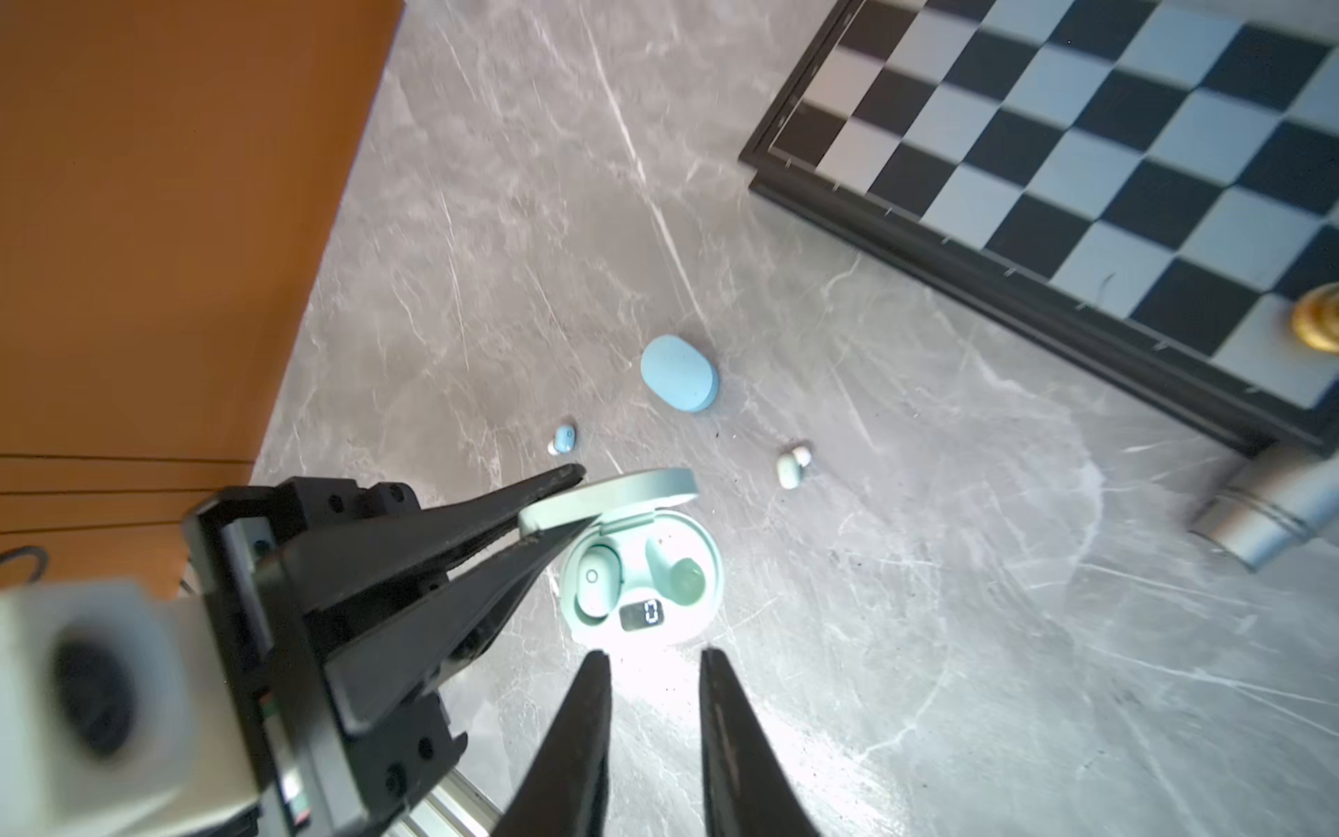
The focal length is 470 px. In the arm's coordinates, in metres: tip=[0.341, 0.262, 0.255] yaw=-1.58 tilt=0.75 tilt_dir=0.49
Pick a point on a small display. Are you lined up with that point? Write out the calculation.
Small display: pixel (643, 612)
Going straight down, the gripper lands at: (728, 604)
Gap right in the image: about -0.029 m
Gap up in the image: about -0.004 m
Image right, in the arm's axes = (cos(yaw), sin(yaw)) = (cos(-1.58), sin(-1.58)) = (-0.009, -1.000)
Image up, in the arm's axes = (-sin(yaw), cos(yaw)) = (1.000, -0.009)
Move = gap right * image right + gap up * image up = -0.029 * (-0.009, -1.000) + (-0.004) * (1.000, -0.009) = (-0.004, 0.029) m
New position = tip + move = (0.341, 0.262) + (-0.004, 0.029) = (0.337, 0.291) m
Distance to move = sqrt((-0.004)^2 + 0.029^2) = 0.029 m
Lined up (within 0.02 m)? 0.029 >= 0.02, so no
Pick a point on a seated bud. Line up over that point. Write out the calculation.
Seated bud: pixel (598, 580)
Going straight down, the gripper lands at: (728, 604)
Gap right in the image: about -0.042 m
Gap up in the image: about 0.006 m
Image right, in the arm's axes = (cos(yaw), sin(yaw)) = (cos(-1.58), sin(-1.58)) = (-0.009, -1.000)
Image up, in the arm's axes = (-sin(yaw), cos(yaw)) = (1.000, -0.009)
Move = gap right * image right + gap up * image up = -0.042 * (-0.009, -1.000) + 0.006 * (1.000, -0.009) = (0.006, 0.042) m
New position = tip + move = (0.341, 0.262) + (0.006, 0.042) = (0.347, 0.304) m
Distance to move = sqrt(0.006^2 + 0.042^2) = 0.042 m
Lined up to begin with (within 0.02 m)? 0.042 >= 0.02, so no
